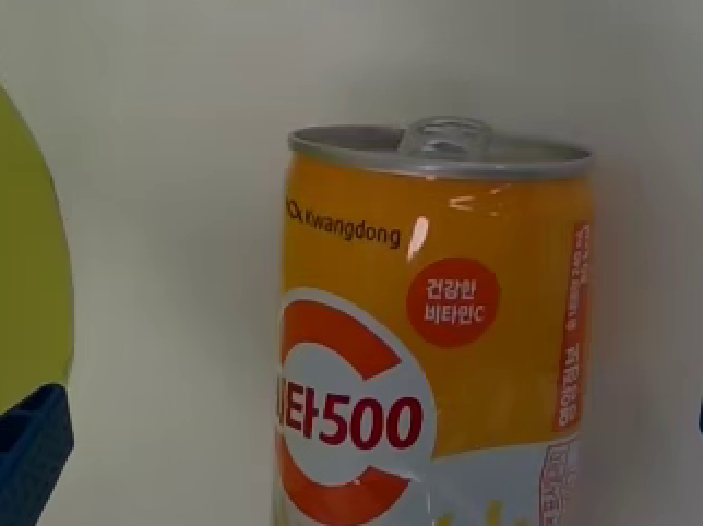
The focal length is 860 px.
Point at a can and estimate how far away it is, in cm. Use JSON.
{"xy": [429, 400], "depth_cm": 12.4}
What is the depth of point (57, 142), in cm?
22.8
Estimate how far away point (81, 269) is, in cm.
22.8
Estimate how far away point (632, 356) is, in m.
0.160
